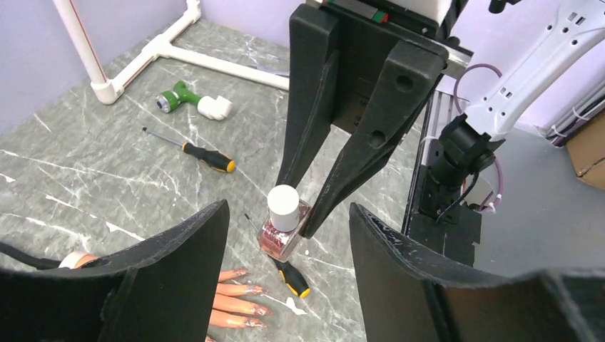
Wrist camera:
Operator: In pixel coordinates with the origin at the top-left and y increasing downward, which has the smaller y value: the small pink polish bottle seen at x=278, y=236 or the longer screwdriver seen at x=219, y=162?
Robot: the longer screwdriver
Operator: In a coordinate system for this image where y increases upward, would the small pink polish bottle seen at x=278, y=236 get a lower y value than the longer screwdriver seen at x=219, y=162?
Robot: yes
